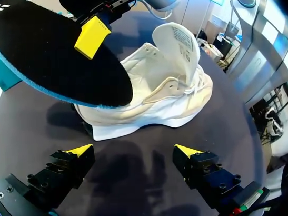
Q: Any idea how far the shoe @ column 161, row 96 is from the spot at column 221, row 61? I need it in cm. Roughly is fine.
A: 266 centimeters
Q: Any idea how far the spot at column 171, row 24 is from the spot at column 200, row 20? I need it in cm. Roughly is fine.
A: 291 centimeters
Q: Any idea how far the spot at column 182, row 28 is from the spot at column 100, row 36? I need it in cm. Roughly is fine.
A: 8 centimeters
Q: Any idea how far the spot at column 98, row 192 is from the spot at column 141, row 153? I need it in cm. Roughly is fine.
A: 11 centimeters
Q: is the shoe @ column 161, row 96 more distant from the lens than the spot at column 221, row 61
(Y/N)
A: N
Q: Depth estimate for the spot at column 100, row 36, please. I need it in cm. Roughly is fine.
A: 8 centimeters
